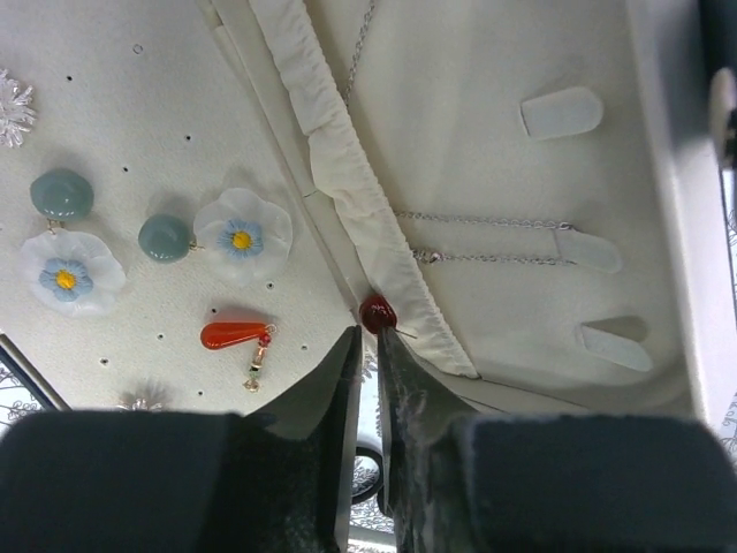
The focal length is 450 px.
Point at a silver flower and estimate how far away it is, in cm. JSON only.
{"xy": [19, 118], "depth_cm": 12.0}
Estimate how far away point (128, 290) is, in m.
0.143
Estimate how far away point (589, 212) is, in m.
0.078
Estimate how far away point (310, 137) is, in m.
0.131
